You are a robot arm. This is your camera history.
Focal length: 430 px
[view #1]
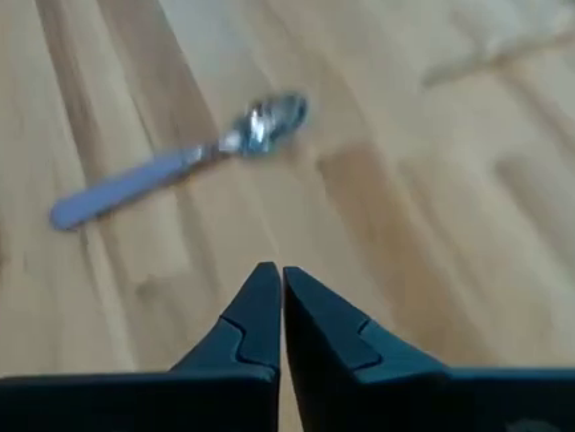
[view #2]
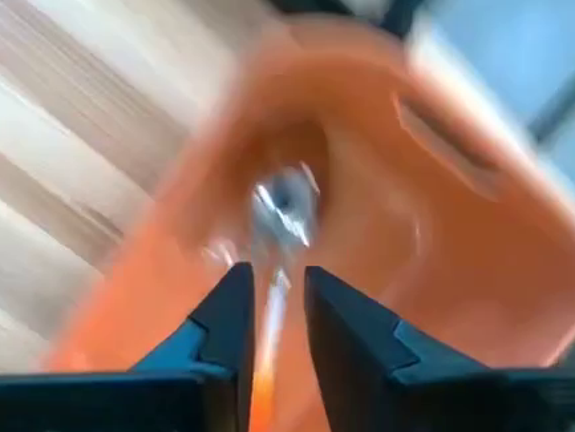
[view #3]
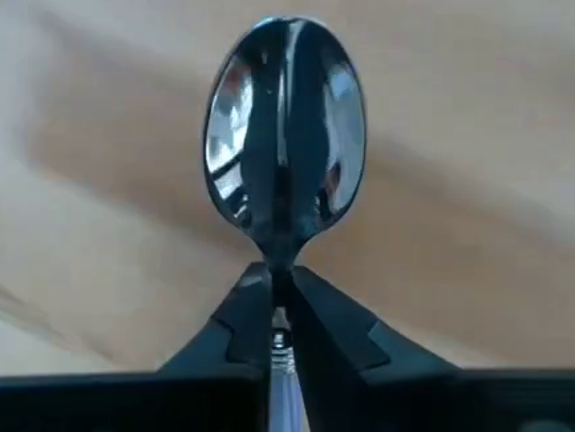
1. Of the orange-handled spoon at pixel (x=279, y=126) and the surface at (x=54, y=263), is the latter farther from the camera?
yes
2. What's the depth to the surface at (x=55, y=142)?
112 millimetres
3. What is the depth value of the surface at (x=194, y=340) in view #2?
65 millimetres
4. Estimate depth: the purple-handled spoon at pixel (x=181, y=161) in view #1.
253 millimetres
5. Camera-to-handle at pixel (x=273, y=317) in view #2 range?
217 millimetres
